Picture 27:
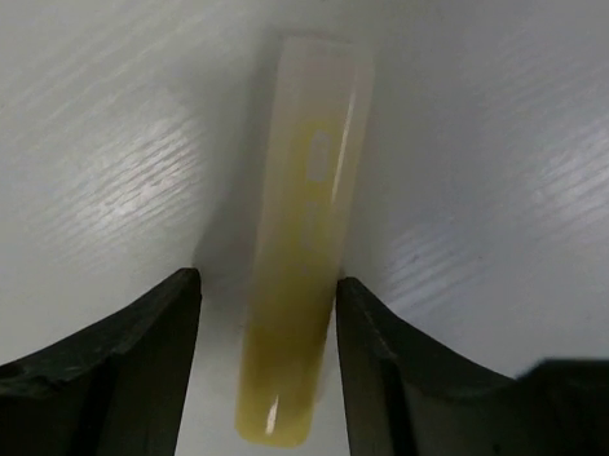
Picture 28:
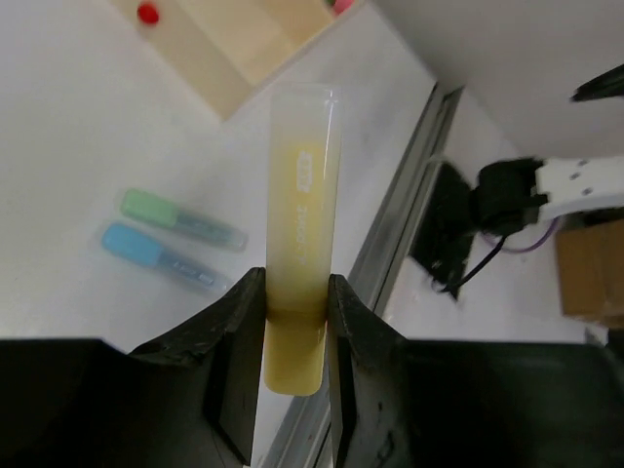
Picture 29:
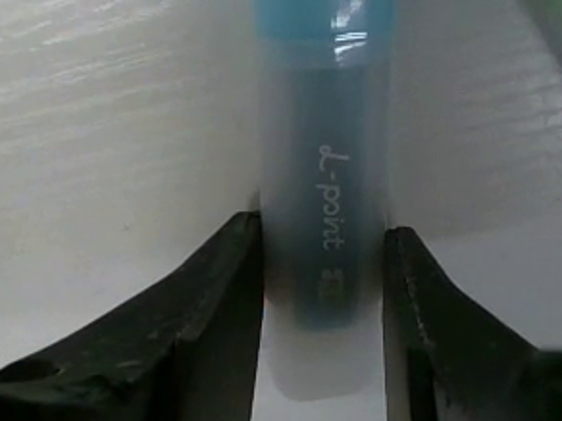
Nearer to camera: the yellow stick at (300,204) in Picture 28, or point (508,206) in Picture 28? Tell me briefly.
The closer one is the yellow stick at (300,204) in Picture 28.
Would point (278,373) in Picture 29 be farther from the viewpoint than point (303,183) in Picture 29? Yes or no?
Yes
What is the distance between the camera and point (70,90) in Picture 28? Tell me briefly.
Close to 32.9 cm.
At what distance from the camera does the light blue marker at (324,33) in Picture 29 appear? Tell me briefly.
Close to 11.9 cm.
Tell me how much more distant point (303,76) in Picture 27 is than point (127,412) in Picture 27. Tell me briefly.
4.3 cm behind.
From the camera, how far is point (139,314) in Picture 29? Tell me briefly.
Around 9.8 cm.
